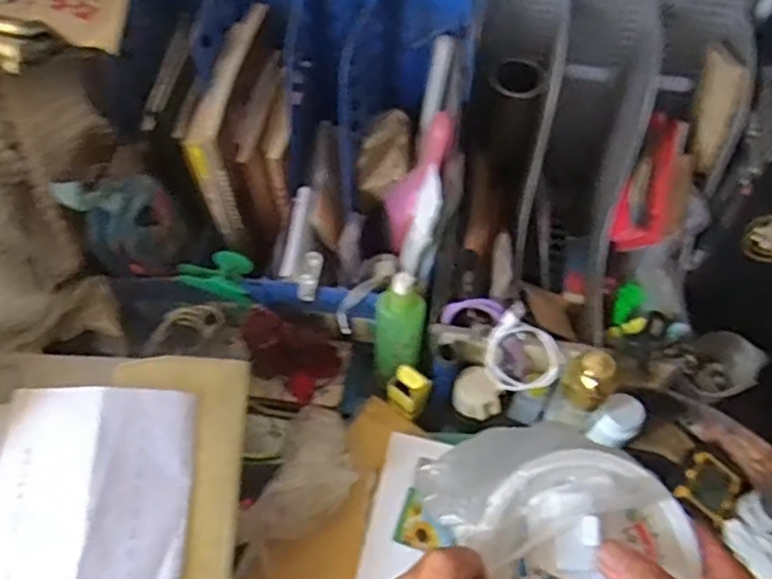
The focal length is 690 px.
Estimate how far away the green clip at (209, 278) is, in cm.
67.9
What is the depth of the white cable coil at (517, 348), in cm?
65.7
